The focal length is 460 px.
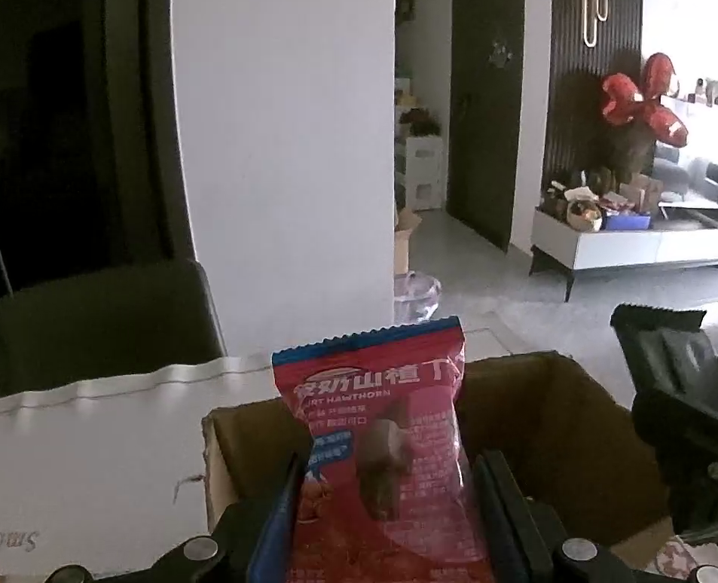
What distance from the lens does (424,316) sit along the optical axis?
1744 mm

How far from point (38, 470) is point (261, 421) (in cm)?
33.9

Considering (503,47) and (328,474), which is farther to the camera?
(503,47)

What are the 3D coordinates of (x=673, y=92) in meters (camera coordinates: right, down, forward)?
(1.867, -1.290, 2.163)

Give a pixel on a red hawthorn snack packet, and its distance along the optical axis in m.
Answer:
(383, 474), 0.103 m

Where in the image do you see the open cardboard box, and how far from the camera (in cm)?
(560, 428), 29.1 cm

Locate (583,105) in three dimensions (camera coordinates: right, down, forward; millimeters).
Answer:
(1178, -1036, 2147)

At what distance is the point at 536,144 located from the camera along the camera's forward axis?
2.31 meters

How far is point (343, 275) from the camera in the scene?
4.655ft

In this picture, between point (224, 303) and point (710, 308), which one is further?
point (710, 308)

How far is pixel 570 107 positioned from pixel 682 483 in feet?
8.24

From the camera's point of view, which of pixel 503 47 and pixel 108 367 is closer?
pixel 108 367

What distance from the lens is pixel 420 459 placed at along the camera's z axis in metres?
0.10

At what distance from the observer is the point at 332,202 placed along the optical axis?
1.31m

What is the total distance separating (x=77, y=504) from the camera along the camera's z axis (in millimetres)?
349

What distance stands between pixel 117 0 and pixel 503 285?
2172 mm

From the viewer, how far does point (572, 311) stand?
83.35 inches

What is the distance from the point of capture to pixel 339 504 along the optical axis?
0.327ft

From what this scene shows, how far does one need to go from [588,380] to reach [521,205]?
2.49 metres
